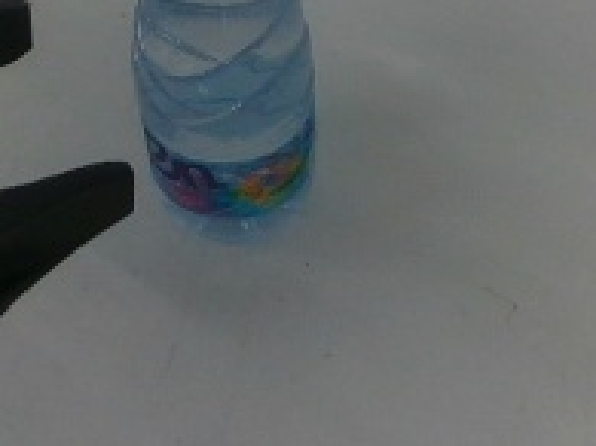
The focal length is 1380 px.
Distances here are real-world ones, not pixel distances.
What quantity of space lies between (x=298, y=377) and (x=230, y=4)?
0.148 meters

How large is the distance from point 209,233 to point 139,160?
0.047m

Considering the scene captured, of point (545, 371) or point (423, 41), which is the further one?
point (423, 41)

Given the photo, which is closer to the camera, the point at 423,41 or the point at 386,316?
the point at 386,316

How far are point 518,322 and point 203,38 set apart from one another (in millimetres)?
169

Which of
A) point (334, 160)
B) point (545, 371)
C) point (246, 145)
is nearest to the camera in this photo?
point (246, 145)

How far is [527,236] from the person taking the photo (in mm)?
546

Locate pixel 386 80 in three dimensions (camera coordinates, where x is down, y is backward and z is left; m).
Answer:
(-0.061, -0.589, -0.038)

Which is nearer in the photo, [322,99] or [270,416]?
[270,416]

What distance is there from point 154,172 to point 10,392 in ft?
0.320

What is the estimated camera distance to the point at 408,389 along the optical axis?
508 millimetres

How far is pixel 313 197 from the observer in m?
0.554

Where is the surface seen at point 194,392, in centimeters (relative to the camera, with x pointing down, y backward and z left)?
(6.2, -50.6, 3.8)

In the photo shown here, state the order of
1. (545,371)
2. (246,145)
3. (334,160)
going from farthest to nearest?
(334,160) → (545,371) → (246,145)

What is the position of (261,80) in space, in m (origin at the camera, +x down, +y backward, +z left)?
(-0.048, -0.460, 0.012)

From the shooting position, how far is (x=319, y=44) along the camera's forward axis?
599mm

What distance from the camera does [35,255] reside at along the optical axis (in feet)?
1.274

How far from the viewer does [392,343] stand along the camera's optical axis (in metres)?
0.519

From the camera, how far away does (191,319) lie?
523 millimetres

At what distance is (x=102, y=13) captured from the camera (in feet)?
1.991

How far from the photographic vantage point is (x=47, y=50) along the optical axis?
0.594m

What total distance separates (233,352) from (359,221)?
0.076m
